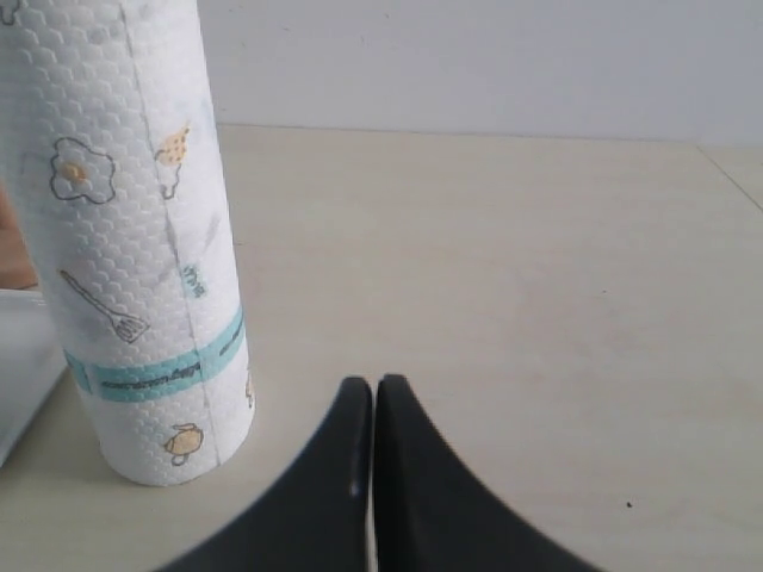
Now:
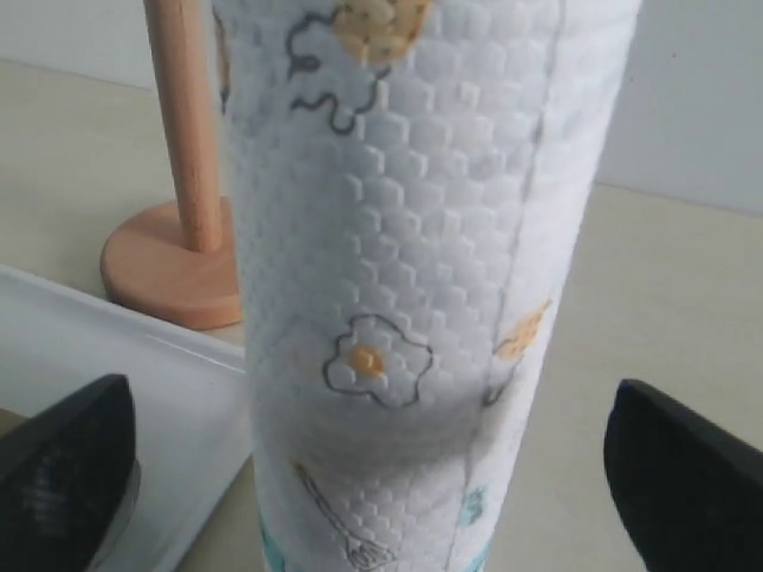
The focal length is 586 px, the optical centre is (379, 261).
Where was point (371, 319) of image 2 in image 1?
[65, 141]
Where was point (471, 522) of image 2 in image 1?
[197, 296]
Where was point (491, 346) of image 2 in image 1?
[151, 153]
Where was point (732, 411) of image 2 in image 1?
[450, 262]
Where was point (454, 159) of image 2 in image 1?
[77, 32]
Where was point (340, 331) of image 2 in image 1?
[51, 155]
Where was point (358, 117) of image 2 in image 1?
[14, 14]
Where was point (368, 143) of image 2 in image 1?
[25, 27]
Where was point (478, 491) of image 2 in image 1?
[190, 268]
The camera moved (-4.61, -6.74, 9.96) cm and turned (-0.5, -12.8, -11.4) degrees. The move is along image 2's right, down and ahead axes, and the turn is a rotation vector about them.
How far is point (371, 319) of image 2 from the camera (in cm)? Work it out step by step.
Match in image 1: (65, 141)
Lens distortion: small
Corrected for the turn = (65, 141) rotated by (0.5, 12.8, 11.4) degrees = (244, 103)
Disparity in y = 103 − 319 = -216 px
Pixels from centre = 103 − 261 = -158 px
Depth = (focal length × move down − pixels from centre × move ahead) ÷ disparity = (586 × (-6.74) − (-158) × 9.96) ÷ (-216) = (-3949.64 − (-1573.68)) ÷ (-216) = -2375.96 ÷ (-216) = 11.0 cm
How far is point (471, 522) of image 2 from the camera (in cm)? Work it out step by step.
Match in image 1: (197, 296)
Lens distortion: small
Corrected for the turn = (197, 296) rotated by (0.5, 12.8, 11.4) degrees = (330, 267)
Disparity in y = 267 − 522 = -255 px
Pixels from centre = 267 − 261 = 6 px
Depth = (focal length × move down − pixels from centre × move ahead) ÷ disparity = (586 × (-6.74) − 6 × 9.96) ÷ (-255) = (-3949.64 − 59.76) ÷ (-255) = -4009.4 ÷ (-255) = 15.7 cm
